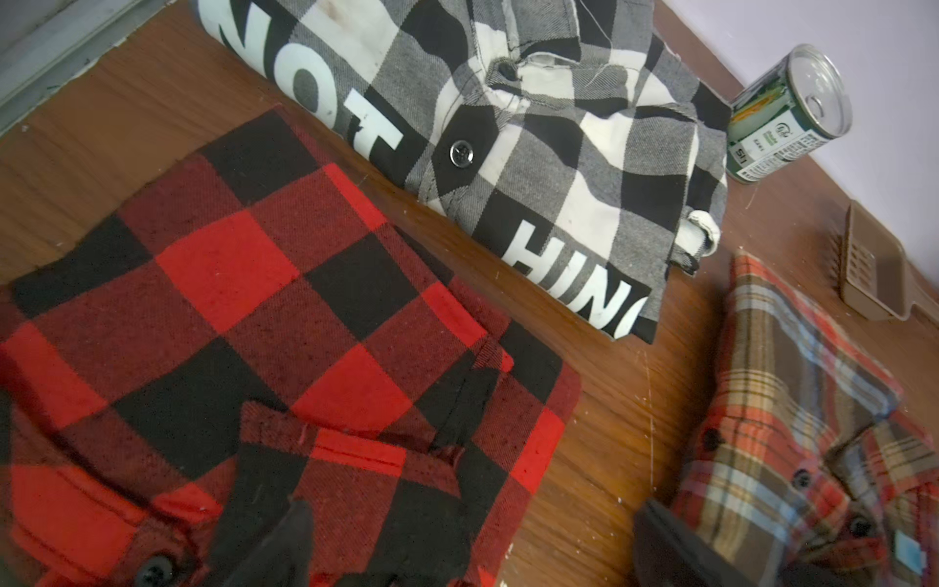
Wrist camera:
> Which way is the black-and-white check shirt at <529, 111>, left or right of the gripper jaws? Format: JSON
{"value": "right"}
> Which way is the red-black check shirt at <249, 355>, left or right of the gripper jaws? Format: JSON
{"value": "left"}
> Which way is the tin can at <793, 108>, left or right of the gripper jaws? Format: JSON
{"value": "right"}
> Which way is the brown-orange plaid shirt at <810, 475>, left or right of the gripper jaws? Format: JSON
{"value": "right"}
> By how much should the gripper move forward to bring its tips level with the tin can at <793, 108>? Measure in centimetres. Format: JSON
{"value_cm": 20.7}
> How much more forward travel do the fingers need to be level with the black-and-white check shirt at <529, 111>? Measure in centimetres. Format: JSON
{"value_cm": 14.6}
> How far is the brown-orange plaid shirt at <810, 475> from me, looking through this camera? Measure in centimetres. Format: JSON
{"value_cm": 20.8}
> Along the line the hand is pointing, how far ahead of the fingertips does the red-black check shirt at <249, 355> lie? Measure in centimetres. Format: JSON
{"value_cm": 4.4}
